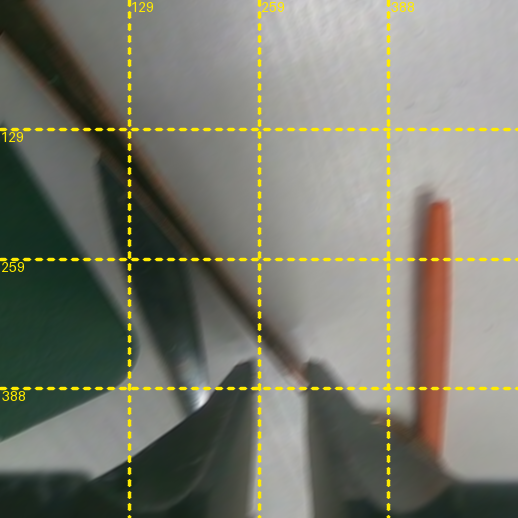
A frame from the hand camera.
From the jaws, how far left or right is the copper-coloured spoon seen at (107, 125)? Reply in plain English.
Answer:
Roughly 3.6 cm to the left for the copper-coloured spoon seen at (107, 125).
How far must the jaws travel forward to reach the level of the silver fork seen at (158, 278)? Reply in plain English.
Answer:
1.4 cm or so.
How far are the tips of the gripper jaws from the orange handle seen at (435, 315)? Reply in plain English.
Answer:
Something like 4.7 cm.
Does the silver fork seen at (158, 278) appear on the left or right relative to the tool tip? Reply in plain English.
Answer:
left
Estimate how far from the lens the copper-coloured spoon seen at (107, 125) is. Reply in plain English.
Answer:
Estimated at 12.1 cm.
